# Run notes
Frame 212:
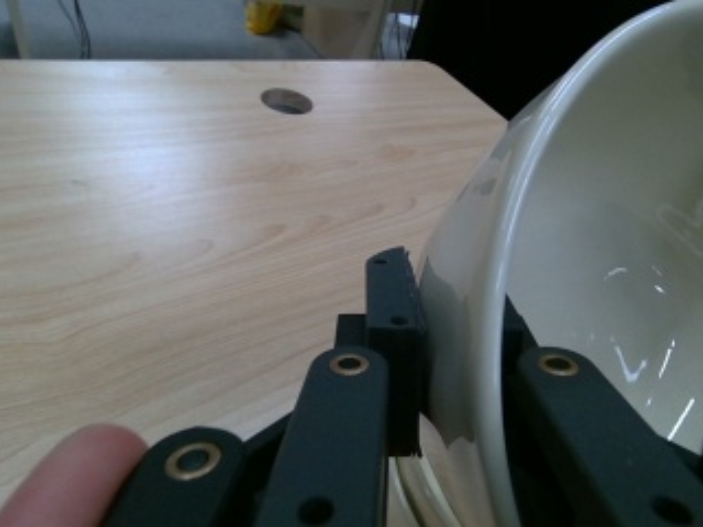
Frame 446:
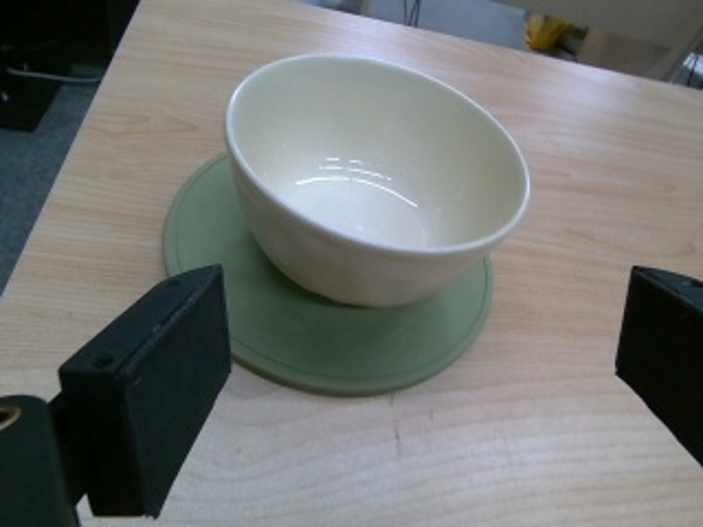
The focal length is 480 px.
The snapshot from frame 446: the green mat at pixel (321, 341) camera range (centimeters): 19.6
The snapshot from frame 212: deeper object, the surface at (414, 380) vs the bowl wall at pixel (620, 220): bowl wall at pixel (620, 220)
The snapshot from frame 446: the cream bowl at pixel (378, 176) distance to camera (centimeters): 24.8
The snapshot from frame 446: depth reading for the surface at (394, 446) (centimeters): 17.9
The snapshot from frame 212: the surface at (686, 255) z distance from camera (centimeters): 15.8
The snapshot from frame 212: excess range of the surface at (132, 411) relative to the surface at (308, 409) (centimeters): 15.8
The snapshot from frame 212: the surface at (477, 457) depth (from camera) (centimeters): 6.8
